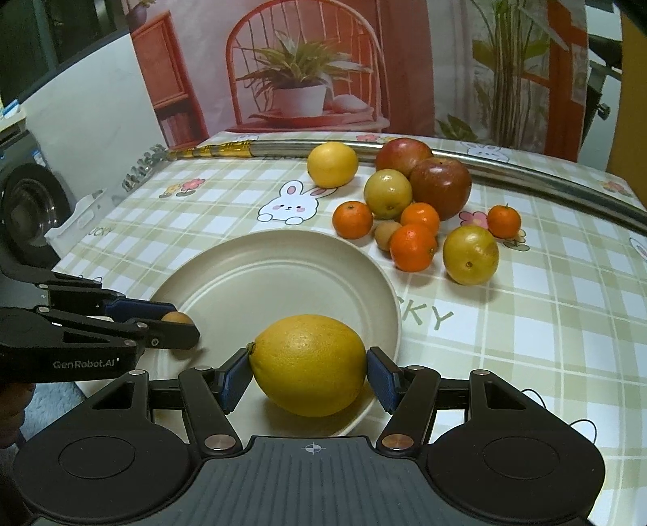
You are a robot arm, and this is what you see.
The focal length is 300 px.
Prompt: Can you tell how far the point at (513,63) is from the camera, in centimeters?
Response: 40.4 cm

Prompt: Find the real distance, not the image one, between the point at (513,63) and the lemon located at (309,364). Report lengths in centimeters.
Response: 72.4 cm

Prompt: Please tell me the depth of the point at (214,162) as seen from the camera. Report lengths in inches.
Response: 19.7 in

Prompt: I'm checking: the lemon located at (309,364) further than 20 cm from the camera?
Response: no

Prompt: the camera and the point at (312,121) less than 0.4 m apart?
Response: no

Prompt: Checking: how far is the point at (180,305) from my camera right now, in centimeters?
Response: 24.1 cm

